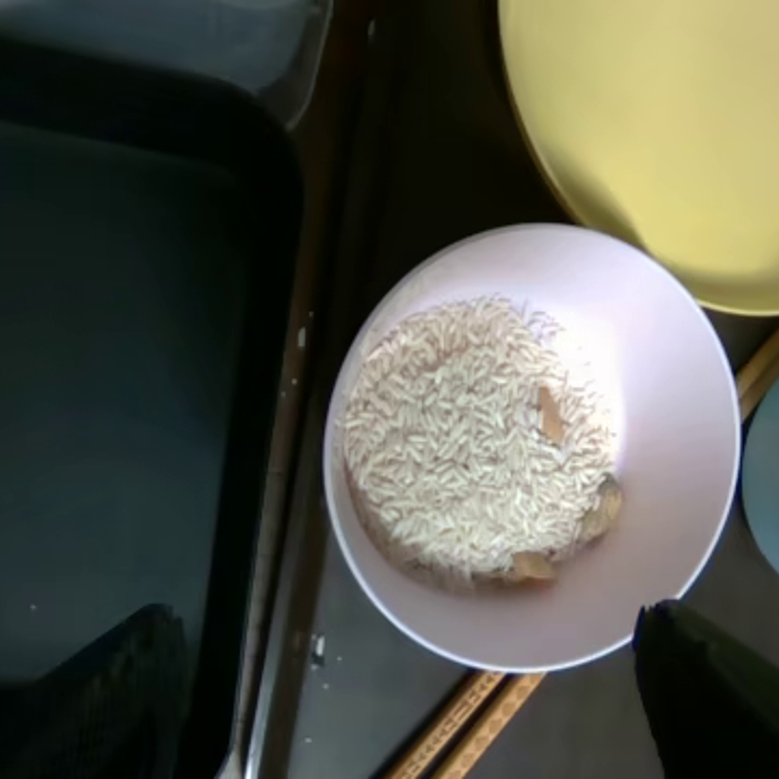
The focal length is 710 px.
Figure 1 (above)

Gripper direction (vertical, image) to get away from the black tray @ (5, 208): down.
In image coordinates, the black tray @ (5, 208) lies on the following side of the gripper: left.
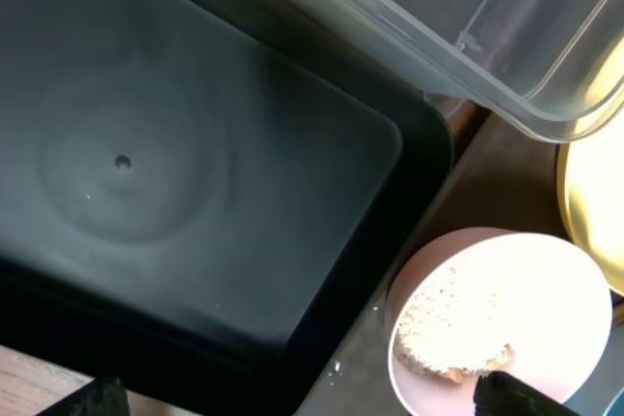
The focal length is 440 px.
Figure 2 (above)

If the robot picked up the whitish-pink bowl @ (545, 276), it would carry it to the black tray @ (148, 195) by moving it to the left in the frame.
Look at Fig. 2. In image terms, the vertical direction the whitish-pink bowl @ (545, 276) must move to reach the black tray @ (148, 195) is up.
